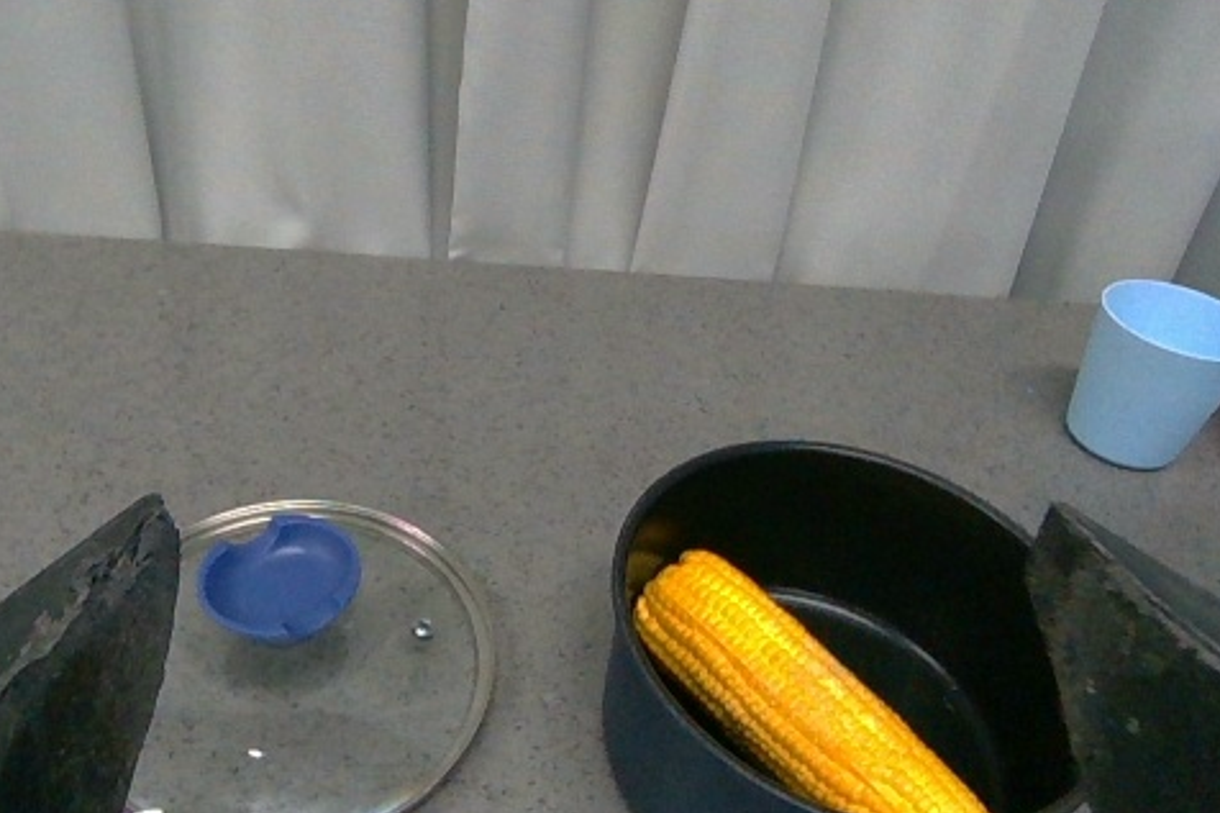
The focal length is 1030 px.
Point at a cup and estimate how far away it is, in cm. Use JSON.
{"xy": [1172, 350], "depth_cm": 51.6}
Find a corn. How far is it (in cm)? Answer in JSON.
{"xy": [777, 691], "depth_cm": 35.7}
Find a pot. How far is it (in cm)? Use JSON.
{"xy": [903, 573], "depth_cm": 42.6}
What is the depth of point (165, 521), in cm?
9.5
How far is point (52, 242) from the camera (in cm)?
68.6
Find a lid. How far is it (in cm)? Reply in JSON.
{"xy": [293, 742], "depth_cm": 38.8}
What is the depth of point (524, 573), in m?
0.470
